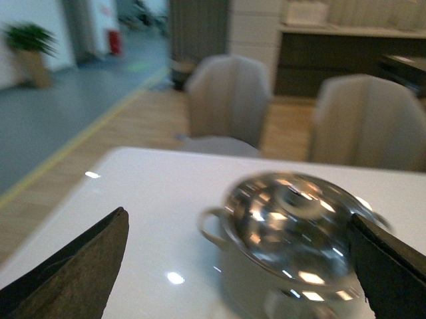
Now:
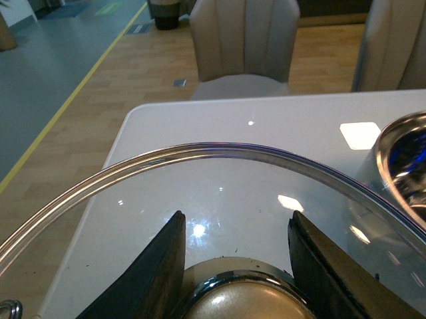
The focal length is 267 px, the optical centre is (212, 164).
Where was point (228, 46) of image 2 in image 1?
[215, 114]
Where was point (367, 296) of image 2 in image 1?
on the gripper
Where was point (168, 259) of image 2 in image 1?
on the gripper
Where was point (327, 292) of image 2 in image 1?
on the gripper
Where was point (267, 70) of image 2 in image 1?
[246, 137]
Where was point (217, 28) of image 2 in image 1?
[207, 99]
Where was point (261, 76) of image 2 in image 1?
[241, 141]
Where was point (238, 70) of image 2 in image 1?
[222, 133]
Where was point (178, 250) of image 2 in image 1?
on the gripper
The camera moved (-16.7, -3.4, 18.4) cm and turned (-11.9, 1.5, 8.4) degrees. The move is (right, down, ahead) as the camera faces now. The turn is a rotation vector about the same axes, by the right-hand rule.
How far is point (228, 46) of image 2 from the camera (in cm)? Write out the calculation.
Same point in image 1: (215, 114)
Lens distortion: small
Corrected for the turn = (215, 114) rotated by (11.9, -1.5, -8.4) degrees = (196, 54)
Shift in x = 196 − 228 = -32 px
Pixels from centre = 196 − 212 = -16 px
Depth = (focal length × move right − pixels from centre × move ahead) / shift = (267 × (-16.7) − (-16) × 18.4) / (-32) = (-4458.9 − (-294.4)) / (-32) = -4164.5 / (-32) = 130.1 cm
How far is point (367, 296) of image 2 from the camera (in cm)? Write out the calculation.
Same point in image 1: it moves with the camera, so can't triangulate
Depth by eye ≈ 6.1 cm
